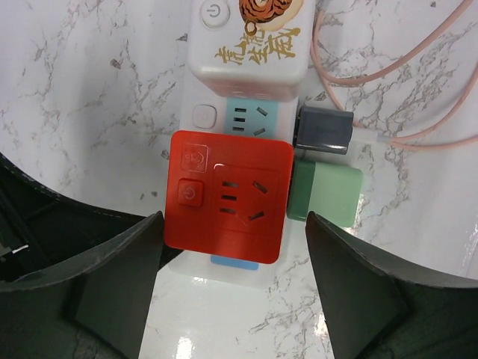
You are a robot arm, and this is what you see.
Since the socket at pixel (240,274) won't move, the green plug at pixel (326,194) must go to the left in the image to meet it.
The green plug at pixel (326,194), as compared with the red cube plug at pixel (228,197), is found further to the right in the image.
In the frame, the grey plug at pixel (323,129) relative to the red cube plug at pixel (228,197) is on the right.
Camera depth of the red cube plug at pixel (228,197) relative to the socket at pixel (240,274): closer.
